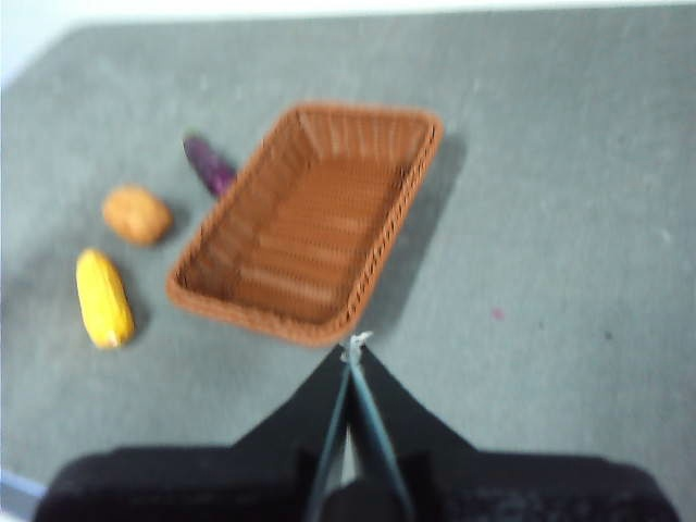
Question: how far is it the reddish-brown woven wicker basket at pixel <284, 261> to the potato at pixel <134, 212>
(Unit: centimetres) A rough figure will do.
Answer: 18

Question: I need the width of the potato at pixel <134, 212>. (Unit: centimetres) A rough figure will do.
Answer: 7

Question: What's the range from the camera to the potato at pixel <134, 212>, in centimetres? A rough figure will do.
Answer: 53

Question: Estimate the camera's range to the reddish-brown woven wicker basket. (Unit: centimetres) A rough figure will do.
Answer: 51

